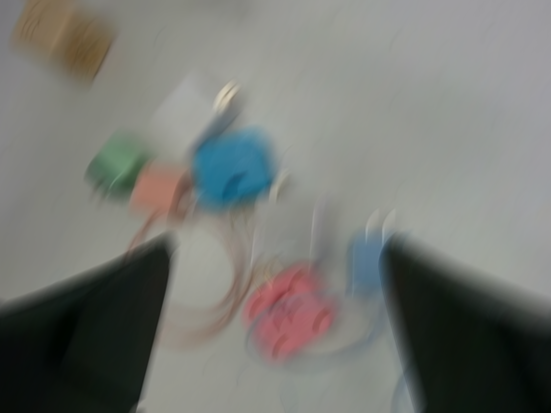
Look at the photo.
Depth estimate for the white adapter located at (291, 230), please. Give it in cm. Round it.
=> 29 centimeters
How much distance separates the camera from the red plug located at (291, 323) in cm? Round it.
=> 29 centimeters
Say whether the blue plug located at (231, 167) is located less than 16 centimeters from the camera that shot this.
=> no
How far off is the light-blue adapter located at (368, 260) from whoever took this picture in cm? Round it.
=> 28 centimeters
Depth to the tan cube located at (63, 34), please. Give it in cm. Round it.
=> 34 centimeters
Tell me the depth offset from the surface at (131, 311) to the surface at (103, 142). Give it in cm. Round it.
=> 26 centimeters
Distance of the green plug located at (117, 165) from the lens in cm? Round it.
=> 34 centimeters
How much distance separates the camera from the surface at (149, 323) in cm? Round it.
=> 13 centimeters
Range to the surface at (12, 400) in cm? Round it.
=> 7 centimeters
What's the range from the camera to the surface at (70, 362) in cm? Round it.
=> 8 centimeters
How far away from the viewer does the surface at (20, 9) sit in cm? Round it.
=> 42 centimeters
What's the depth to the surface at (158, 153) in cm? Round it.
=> 36 centimeters
